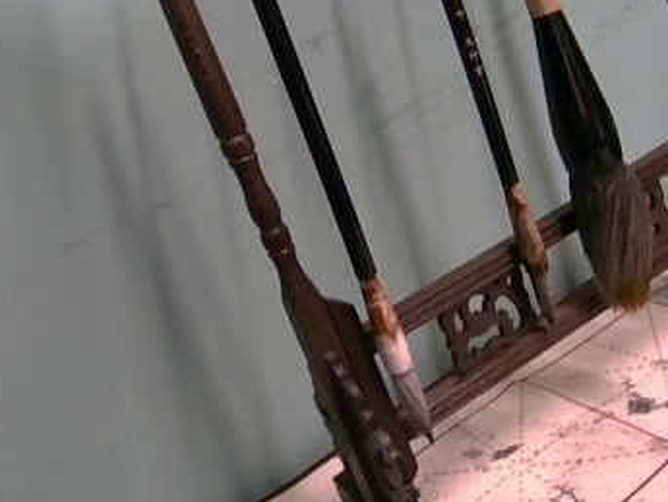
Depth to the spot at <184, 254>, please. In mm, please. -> 372 millimeters.
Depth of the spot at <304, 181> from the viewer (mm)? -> 394 millimeters.
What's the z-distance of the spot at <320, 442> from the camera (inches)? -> 16.5 inches.
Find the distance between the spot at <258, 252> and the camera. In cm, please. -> 39.0 centimeters.
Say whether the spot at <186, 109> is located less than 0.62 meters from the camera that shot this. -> Yes.
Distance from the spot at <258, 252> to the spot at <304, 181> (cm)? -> 4.4 centimeters.
